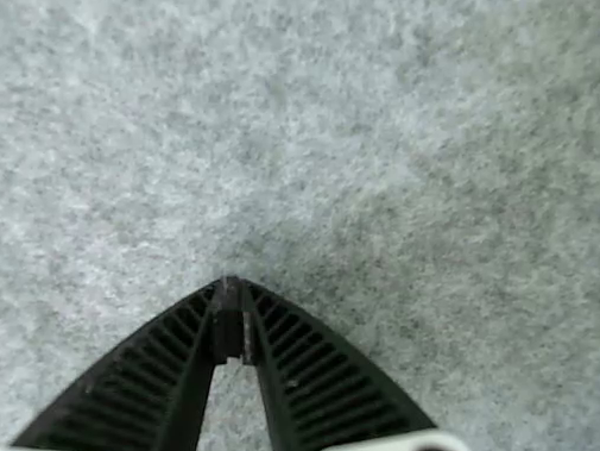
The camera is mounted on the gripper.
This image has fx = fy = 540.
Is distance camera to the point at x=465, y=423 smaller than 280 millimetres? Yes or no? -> yes
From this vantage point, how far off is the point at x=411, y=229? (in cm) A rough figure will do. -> Close to 12 centimetres.
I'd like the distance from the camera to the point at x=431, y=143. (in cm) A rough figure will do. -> Roughly 11 centimetres.
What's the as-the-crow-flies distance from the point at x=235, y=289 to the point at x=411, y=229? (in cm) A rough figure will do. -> Approximately 4 centimetres.
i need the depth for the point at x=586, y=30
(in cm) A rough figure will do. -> Maybe 11 centimetres.
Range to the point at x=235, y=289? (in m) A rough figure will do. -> Roughly 0.11 metres.
